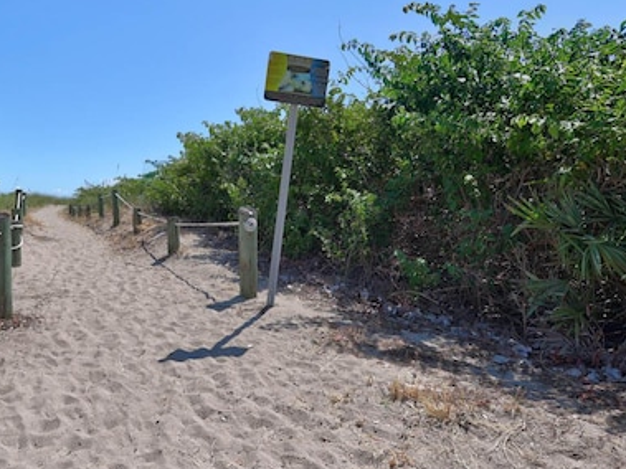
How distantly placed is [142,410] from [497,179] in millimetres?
4240

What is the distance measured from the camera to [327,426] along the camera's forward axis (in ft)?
10.1

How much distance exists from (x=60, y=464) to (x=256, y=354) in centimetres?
194

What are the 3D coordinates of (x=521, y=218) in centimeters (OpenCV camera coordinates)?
(205, -17, 552)

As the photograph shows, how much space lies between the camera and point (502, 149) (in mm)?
5572

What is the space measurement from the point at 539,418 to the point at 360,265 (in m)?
3.81

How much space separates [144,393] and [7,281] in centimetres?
225

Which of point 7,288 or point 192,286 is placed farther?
point 192,286

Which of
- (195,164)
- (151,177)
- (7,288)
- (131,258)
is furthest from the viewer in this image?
(151,177)

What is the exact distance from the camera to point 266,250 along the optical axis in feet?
29.5

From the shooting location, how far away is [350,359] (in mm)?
4268

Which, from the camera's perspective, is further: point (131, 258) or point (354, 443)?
point (131, 258)

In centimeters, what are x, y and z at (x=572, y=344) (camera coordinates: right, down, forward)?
(217, 93, 481)

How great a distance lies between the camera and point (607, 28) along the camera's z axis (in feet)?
19.6

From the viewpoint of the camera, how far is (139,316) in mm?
5146

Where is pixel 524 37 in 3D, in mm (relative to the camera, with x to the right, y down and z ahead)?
(2325, -2231, 6030)

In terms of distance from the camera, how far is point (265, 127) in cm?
1030

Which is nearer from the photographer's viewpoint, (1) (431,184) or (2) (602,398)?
(2) (602,398)

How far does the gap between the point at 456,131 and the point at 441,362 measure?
2.45m

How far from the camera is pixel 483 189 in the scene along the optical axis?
5.81 meters

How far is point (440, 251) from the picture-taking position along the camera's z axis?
6255 millimetres

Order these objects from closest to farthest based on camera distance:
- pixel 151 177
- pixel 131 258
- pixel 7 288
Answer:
1. pixel 7 288
2. pixel 131 258
3. pixel 151 177

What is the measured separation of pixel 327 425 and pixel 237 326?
81.3 inches
